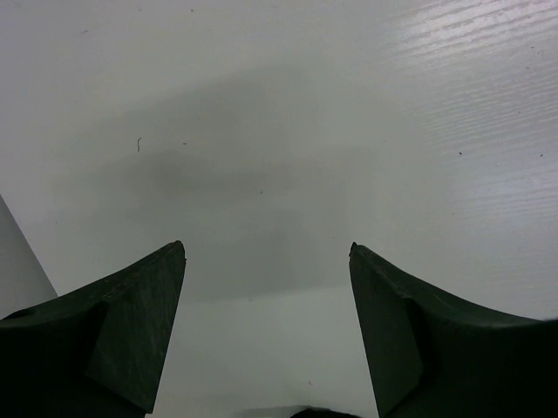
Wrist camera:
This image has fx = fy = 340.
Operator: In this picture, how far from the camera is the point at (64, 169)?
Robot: 9.6 inches
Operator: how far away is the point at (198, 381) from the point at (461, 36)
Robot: 12.6 inches
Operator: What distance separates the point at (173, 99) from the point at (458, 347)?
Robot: 7.9 inches
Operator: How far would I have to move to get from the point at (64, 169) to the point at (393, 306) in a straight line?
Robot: 9.7 inches
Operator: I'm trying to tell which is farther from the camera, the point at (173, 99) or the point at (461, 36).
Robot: the point at (173, 99)
